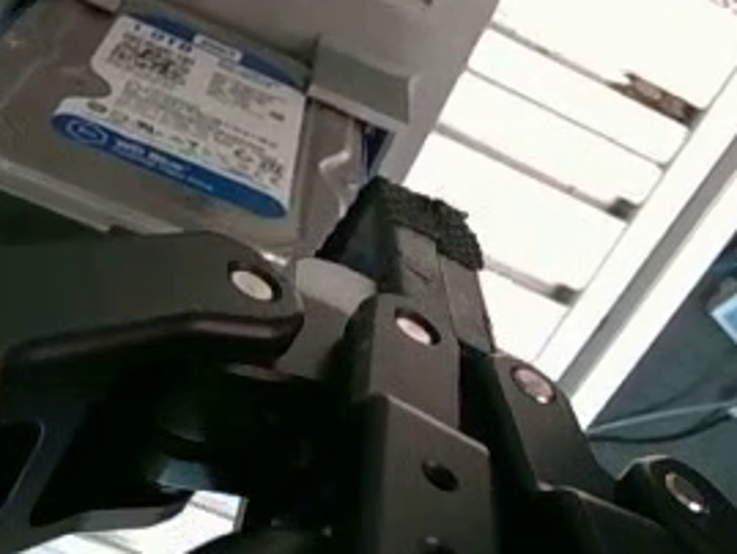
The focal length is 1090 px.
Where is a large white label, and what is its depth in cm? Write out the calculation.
Location: (201, 111)
Endpoints: (90, 68), (296, 151)
Size in pixels = sqrt((296 - 90)^2 + (151 - 68)^2) = 222 px
Real size ≈ 5.8 cm
Distance = focal length * real size / size in pixels = 1090 * 5.8 / 222 = 28.5 cm
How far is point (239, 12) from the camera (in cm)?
34.7
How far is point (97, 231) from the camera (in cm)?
22.6
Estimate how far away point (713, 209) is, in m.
0.39
